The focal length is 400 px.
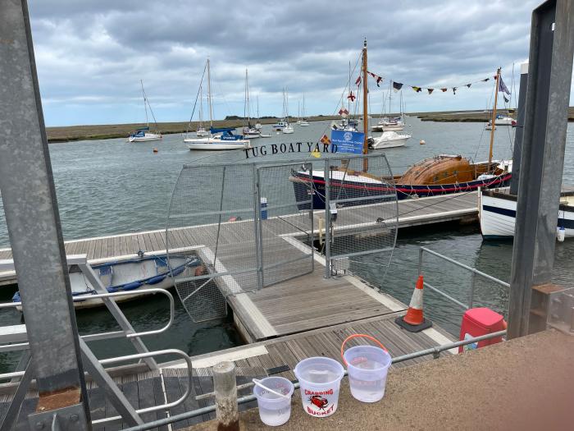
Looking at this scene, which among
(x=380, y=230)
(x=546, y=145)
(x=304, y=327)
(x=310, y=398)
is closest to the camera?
(x=310, y=398)

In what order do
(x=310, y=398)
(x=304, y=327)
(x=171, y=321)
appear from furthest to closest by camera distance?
(x=304, y=327)
(x=171, y=321)
(x=310, y=398)

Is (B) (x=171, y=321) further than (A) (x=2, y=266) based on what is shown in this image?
Yes

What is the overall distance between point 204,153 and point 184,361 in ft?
218

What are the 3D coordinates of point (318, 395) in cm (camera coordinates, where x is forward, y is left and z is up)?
(287, -23, -128)

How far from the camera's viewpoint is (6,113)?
78.7 inches

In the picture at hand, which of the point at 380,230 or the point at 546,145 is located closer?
the point at 546,145

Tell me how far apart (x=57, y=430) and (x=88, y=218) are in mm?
26172

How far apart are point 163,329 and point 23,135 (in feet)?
7.68

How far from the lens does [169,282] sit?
482 inches

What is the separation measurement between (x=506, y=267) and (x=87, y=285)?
1457 cm

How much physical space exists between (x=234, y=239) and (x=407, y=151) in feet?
197

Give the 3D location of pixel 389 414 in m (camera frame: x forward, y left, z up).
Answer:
(2.89, -0.73, -1.43)

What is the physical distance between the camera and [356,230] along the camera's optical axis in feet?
34.3

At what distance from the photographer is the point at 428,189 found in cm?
2256

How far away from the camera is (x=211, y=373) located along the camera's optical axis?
580 centimetres

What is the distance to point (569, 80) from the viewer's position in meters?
3.36

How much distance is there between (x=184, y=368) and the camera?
19.6 ft

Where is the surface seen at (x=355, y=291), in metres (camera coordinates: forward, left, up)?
(9.42, -1.60, -1.77)

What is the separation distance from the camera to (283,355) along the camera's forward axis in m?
7.07

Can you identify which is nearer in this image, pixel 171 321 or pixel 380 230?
pixel 171 321

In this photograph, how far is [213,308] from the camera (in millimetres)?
9602

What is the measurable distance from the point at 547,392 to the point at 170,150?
262ft
